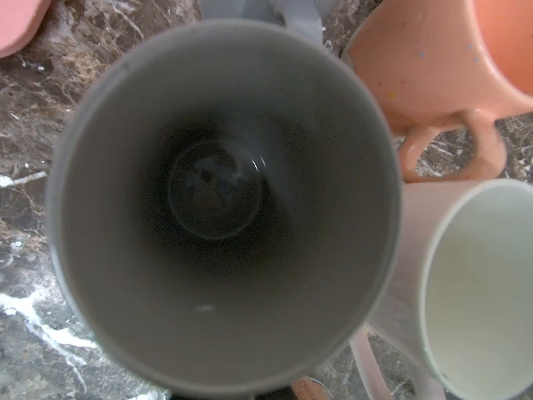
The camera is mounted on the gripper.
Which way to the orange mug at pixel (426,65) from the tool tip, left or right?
Right.
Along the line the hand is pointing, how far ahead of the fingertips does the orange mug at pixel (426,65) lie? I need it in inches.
2.3 in.
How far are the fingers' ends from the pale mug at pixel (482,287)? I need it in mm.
129 mm.
